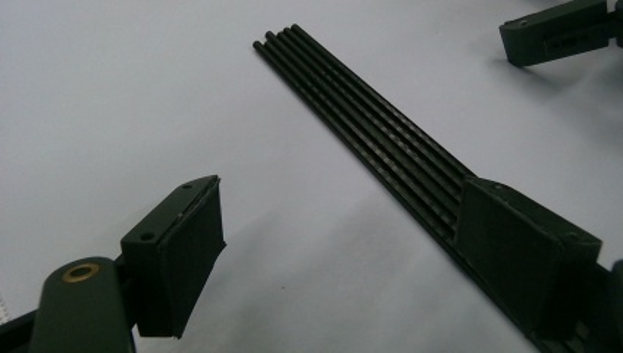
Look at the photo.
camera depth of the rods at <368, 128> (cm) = 14
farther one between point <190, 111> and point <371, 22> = point <371, 22>
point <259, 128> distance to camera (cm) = 14
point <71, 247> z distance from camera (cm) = 11
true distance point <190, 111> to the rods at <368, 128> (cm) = 8
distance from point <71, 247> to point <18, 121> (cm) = 7
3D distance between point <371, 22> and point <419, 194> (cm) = 11
